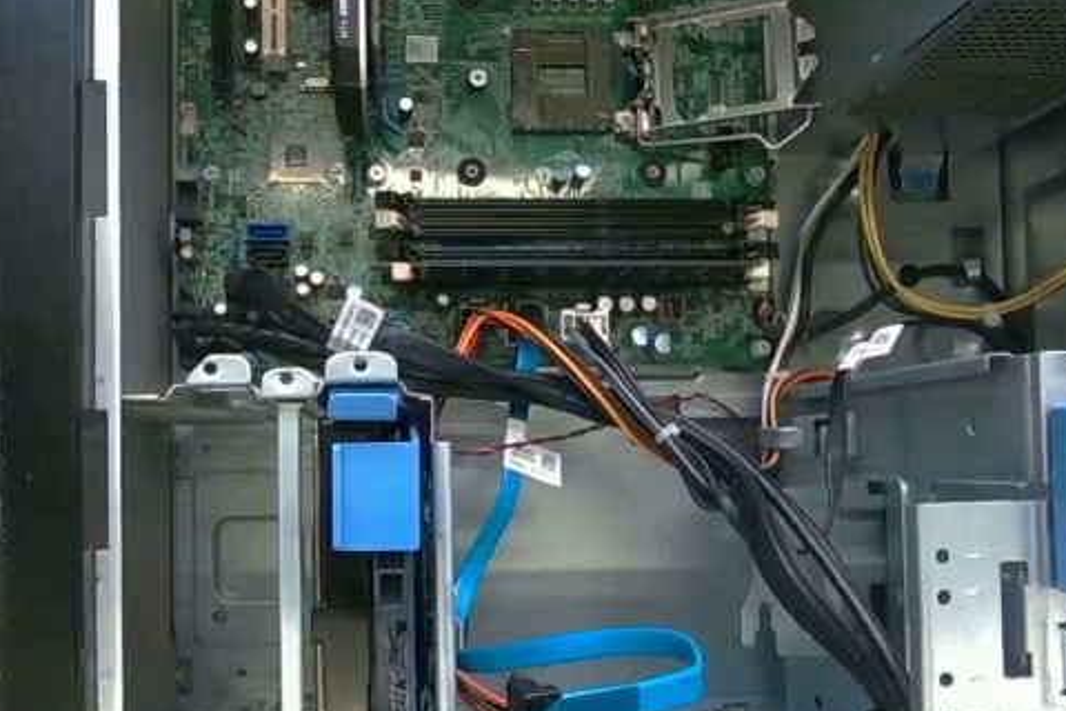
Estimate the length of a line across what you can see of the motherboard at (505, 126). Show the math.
Real span ≈ 23.7 cm
Edge pixels: (176, 126), (771, 126)
Span in pixels = 771 - 176 = 595 px
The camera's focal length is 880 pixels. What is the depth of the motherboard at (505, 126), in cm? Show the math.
Distance from the camera = focal length * real span / span in pixels = 880 * 23.7 / 595 = 35.1 cm
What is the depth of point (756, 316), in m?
0.360
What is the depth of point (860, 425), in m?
0.301
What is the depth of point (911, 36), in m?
0.280
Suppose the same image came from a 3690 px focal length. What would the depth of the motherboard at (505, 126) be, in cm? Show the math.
Distance from the camera = focal length * real span / span in pixels = 3690 * 23.7 / 595 = 147.0 cm
